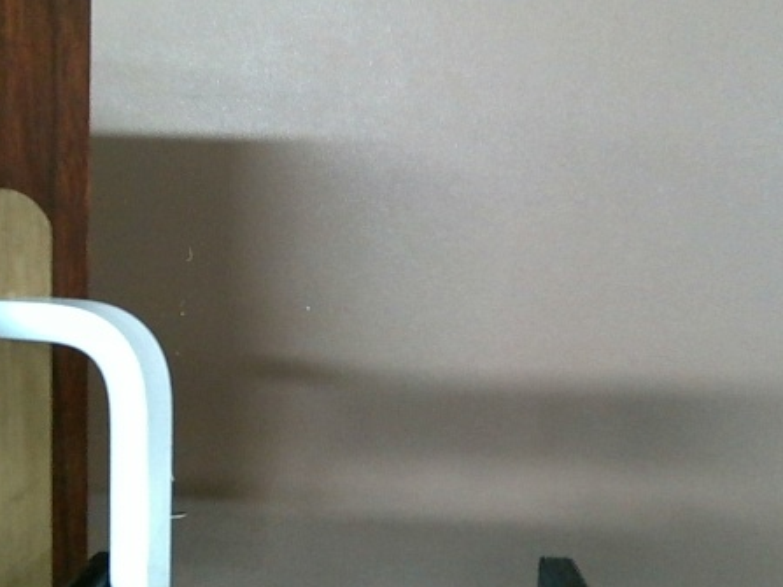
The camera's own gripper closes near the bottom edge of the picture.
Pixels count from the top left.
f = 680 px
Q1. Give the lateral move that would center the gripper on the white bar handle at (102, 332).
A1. Left 4.2 cm

